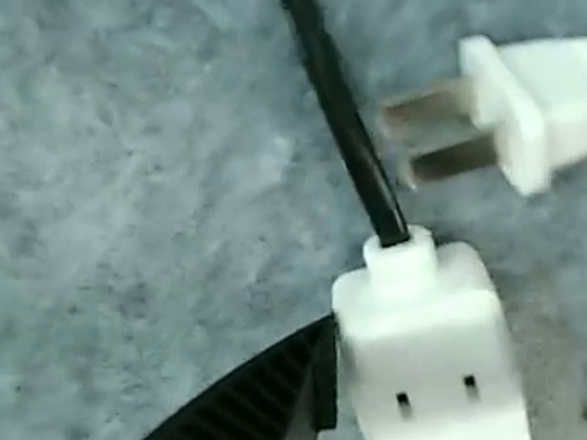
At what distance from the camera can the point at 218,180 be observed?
0.117m

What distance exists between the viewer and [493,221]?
0.399 ft

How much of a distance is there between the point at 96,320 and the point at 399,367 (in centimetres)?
5.6

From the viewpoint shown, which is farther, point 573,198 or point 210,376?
point 210,376

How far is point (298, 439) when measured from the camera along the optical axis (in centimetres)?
10.8

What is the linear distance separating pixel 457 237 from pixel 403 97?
0.101 feet

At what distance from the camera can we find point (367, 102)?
110mm

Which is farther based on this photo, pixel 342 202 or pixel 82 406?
pixel 82 406

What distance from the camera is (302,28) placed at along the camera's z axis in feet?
0.329

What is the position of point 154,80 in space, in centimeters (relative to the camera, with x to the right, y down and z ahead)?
(-2.0, -2.0, 10.8)

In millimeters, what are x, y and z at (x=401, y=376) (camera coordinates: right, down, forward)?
(18, 26, 116)

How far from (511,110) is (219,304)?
6.6 cm

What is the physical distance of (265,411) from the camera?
105mm

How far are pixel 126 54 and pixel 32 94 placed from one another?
0.015 metres

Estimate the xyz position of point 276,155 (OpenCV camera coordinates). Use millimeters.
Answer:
(-3, -10, 115)

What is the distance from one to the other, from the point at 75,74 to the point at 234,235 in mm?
36

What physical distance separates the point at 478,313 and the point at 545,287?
0.086 feet

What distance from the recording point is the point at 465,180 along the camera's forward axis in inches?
4.61

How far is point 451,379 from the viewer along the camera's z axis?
116 millimetres

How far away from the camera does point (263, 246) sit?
0.408 feet
